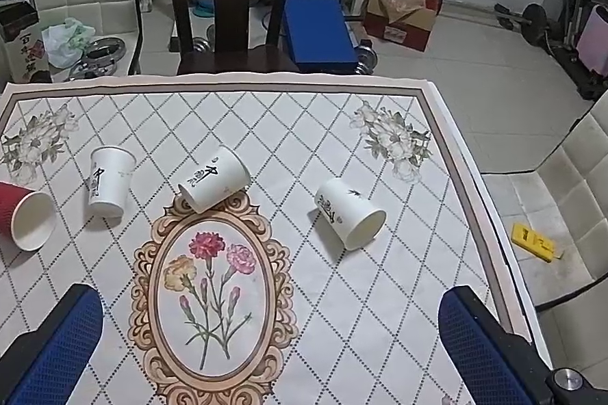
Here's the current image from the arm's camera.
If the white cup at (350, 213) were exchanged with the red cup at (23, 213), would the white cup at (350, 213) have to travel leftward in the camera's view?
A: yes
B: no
A: yes
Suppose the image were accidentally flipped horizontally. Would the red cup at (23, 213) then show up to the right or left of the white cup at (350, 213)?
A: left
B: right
B: right
